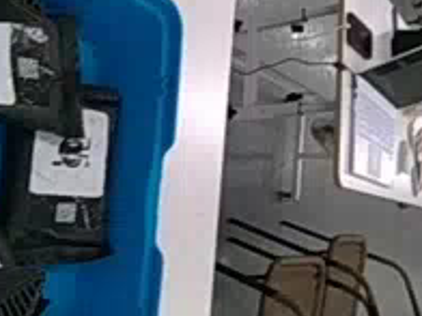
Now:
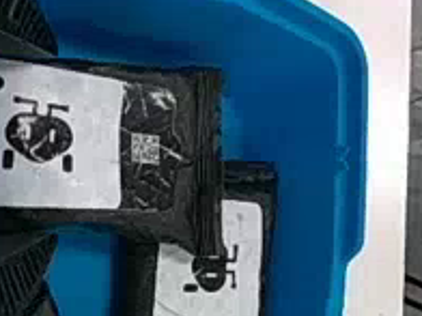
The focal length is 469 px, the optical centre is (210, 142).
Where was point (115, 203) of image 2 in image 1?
[10, 101]
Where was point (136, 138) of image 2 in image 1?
[22, 61]
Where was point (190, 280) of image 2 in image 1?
[57, 158]
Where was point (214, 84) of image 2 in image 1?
[72, 27]
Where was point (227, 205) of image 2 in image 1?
[85, 113]
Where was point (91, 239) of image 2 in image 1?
out of view
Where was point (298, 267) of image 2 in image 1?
[132, 158]
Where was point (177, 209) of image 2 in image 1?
[51, 107]
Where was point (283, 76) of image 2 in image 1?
[127, 29]
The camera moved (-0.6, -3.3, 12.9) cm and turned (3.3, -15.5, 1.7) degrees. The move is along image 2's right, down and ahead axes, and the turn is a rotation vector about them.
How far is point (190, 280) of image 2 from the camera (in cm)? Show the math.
Same point in image 1: (57, 158)
Lens distortion: small
With the camera's turn undone = (57, 158) rotated by (-3.3, 15.5, -1.7) degrees = (190, 186)
Parallax in y = 186 − 280 = -94 px
Pixels from centre = 186 − 142 = 44 px
Depth = (focal length × move down − pixels from centre × move ahead) ÷ parallax = (469 × (-3.3) − 44 × 12.9) ÷ (-94) = (-1547.7 − 567.6) ÷ (-94) = -2115.3 ÷ (-94) = 22.5 cm
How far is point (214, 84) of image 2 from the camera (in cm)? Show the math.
Same point in image 1: (72, 27)
Lens distortion: small
With the camera's turn undone = (72, 27) rotated by (-3.3, 15.5, -1.7) degrees = (201, 62)
Parallax in y = 62 − 84 = -22 px
Pixels from centre = 62 − 142 = -80 px
Depth = (focal length × move down − pixels from centre × move ahead) ÷ parallax = (469 × (-3.3) − (-80) × 12.9) ÷ (-22) = (-1547.7 − (-1032)) ÷ (-22) = -515.7 ÷ (-22) = 23.4 cm
